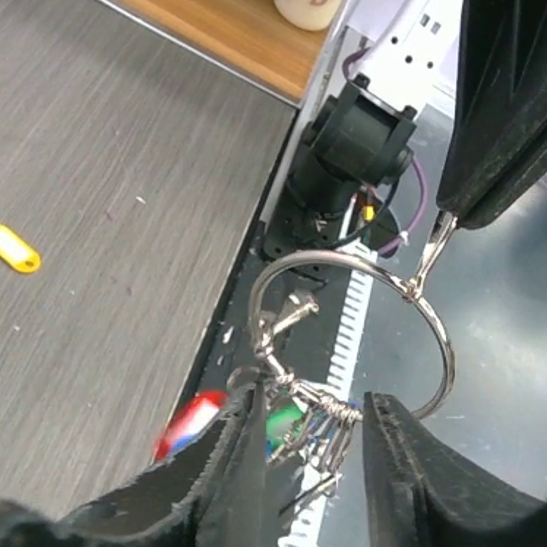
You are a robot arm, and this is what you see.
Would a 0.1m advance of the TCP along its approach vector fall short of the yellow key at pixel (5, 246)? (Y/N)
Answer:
Y
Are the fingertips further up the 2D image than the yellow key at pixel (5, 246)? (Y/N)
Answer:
N.
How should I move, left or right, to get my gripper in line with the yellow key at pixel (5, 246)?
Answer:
I'd say left.
